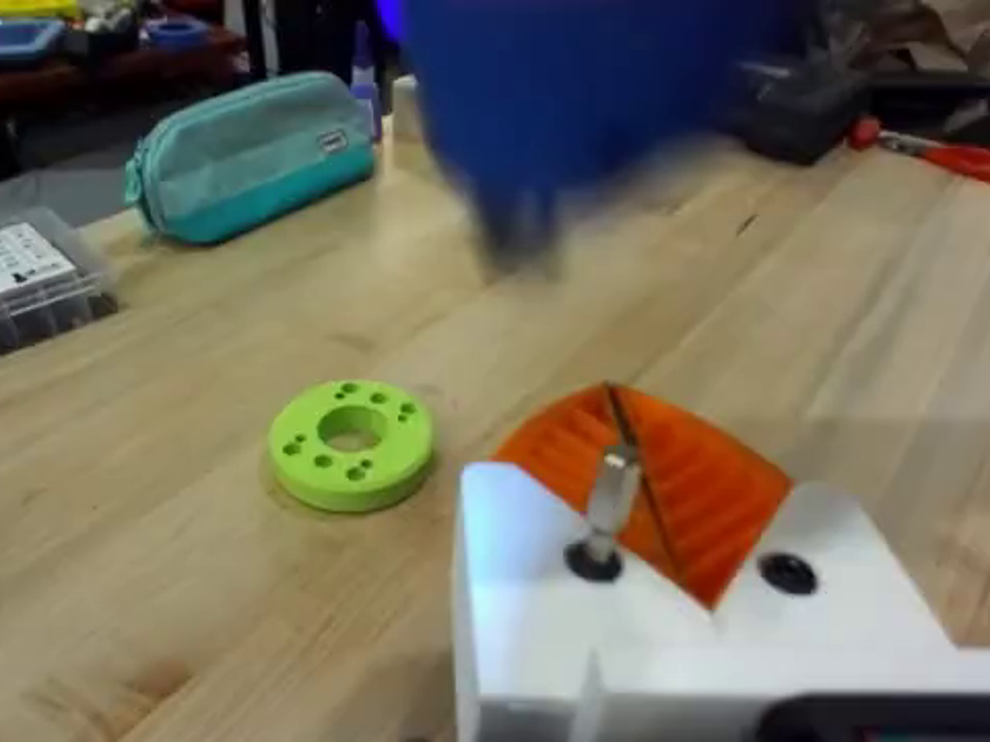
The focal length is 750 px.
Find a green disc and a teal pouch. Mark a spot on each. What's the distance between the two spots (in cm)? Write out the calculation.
Green disc: at (351, 442), depth ≈ 42.1 cm
Teal pouch: at (242, 149), depth ≈ 62.0 cm
Gap in the image plane ≈ 25.0 cm
Depth gap = 62.0 − 42.1 = 19.9 cm
Distance = √(gap in the image plane² + depth gap²) = √(25.0² + 19.9²) = 32.0 cm
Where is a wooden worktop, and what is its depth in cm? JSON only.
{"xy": [145, 578], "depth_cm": 35.0}
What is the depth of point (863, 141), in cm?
79.7
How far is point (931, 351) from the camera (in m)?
0.508
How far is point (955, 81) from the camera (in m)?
0.854
